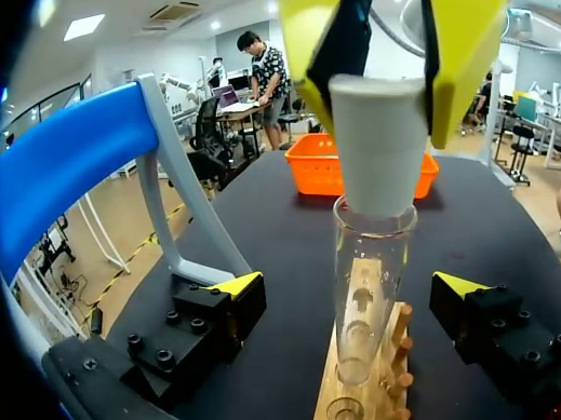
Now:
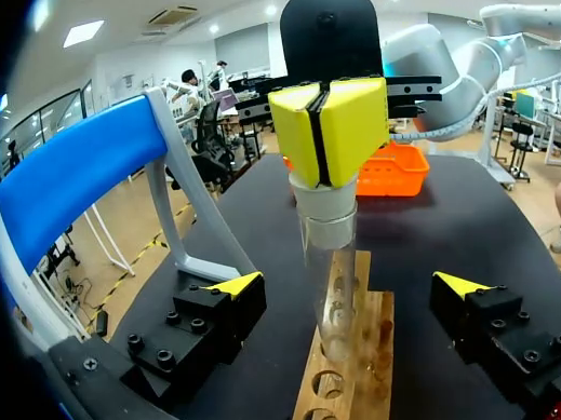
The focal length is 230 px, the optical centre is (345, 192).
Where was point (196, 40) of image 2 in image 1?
[197, 36]
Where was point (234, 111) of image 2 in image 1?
[233, 108]
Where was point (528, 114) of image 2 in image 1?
[529, 118]
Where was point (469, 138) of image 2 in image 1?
[470, 140]
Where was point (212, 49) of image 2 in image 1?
[213, 45]
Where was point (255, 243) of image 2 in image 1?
[253, 245]
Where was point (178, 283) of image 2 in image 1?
[172, 286]
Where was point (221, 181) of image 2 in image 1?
[218, 179]
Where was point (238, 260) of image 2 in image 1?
[233, 263]
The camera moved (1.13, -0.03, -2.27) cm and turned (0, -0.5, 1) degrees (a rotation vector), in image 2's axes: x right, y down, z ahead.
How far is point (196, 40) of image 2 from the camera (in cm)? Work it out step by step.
In image 1: (197, 36)
Lens distortion: too large to triangulate
Depth: about 380.9 cm
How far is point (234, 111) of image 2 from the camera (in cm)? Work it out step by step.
In image 1: (233, 108)
Lens distortion: too large to triangulate
Depth: about 185.1 cm
